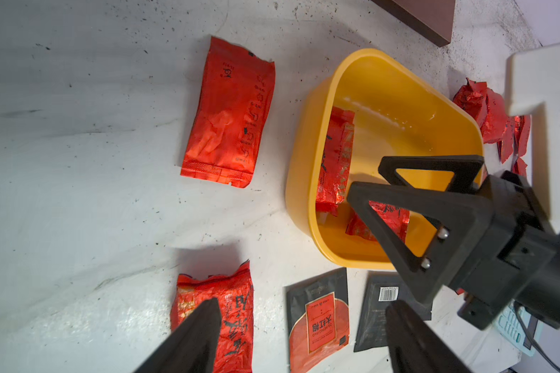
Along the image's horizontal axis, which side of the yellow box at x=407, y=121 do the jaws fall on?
Left.
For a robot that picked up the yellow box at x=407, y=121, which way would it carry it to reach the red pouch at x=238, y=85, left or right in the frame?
Left.
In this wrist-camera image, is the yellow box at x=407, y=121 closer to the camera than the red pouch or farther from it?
Farther.
